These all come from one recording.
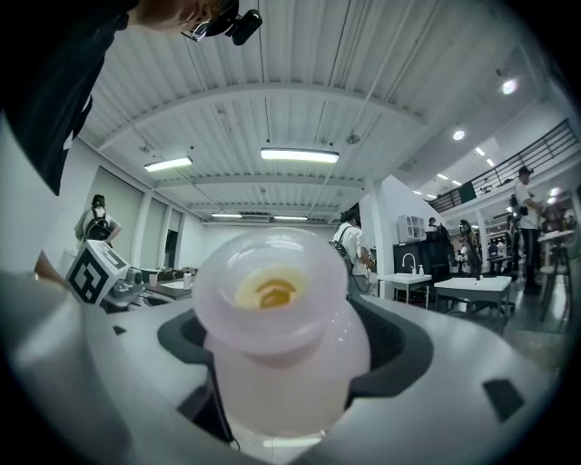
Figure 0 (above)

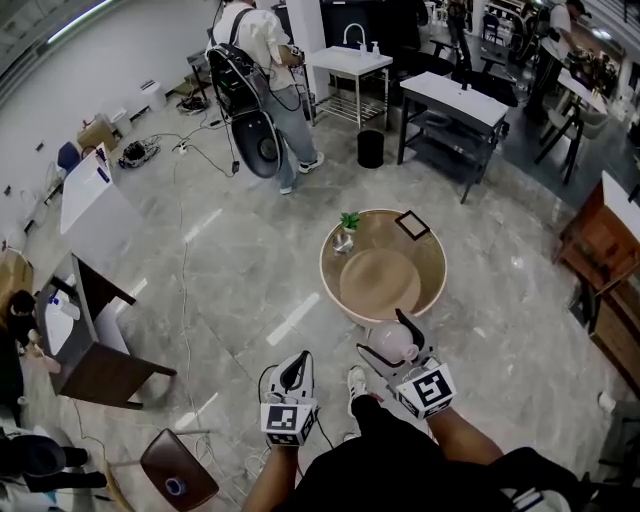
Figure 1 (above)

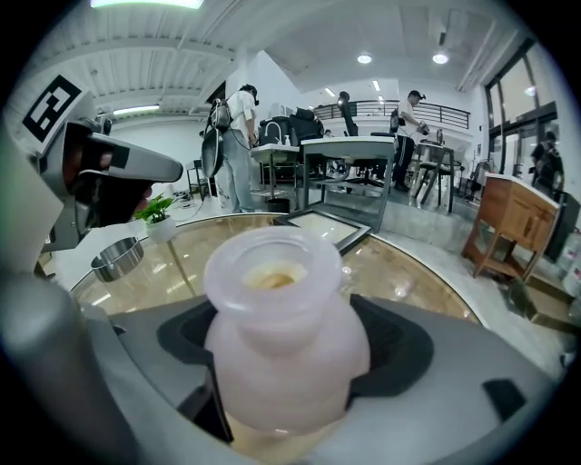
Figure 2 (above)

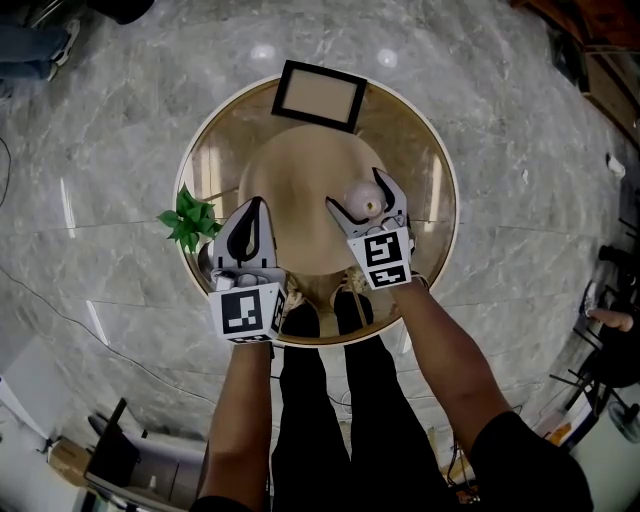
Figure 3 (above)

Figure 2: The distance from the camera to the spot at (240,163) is 1.2 m.
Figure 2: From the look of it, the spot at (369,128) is 4.7 m from the camera.
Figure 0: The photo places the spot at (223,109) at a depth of 1.3 m.
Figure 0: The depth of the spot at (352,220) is 1.6 m.
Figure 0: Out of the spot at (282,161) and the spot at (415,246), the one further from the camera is the spot at (282,161).
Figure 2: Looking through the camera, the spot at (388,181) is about 0.8 m away.
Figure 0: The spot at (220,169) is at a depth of 2.6 m.
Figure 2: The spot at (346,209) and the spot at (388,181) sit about 0.5 m from each other.
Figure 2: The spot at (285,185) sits 1.9 m from the camera.
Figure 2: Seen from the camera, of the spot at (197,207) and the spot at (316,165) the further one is the spot at (197,207).
